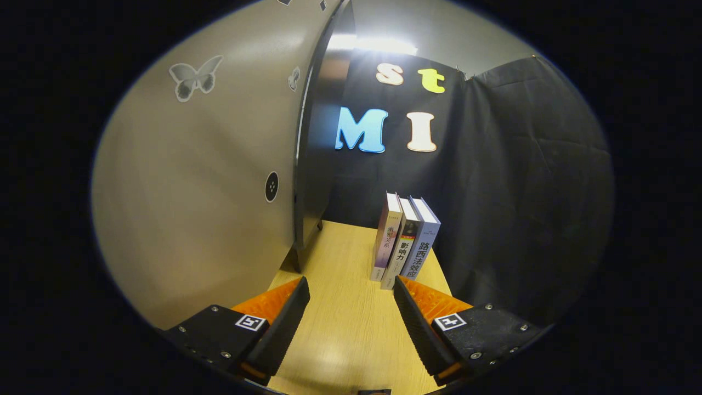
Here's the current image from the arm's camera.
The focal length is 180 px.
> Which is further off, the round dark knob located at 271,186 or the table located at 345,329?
table
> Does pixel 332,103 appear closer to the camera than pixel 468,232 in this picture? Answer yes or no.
Yes
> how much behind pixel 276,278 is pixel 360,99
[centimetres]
40.3
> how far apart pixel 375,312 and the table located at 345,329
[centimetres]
8.5
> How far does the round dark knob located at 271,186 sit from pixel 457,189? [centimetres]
88.6
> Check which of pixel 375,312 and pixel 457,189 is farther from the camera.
pixel 457,189
